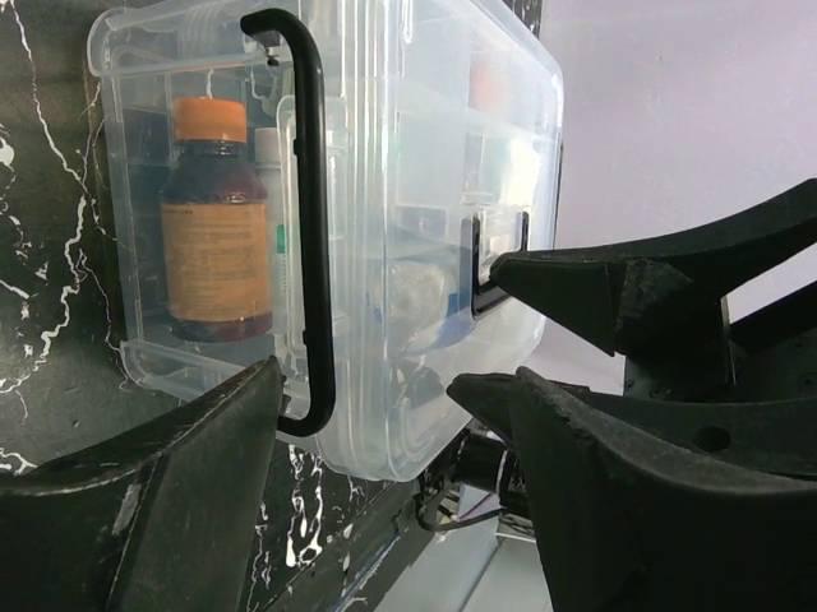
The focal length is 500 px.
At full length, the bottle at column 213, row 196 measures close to 0.096 m.
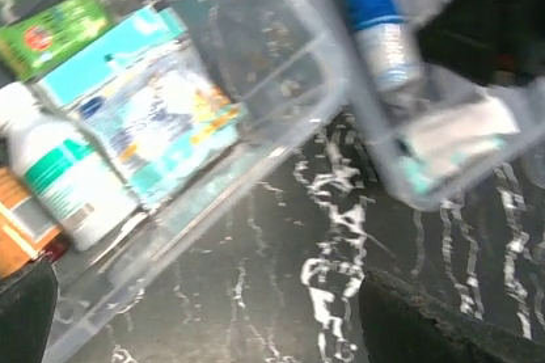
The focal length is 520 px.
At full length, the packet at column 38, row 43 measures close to 0.069 m.
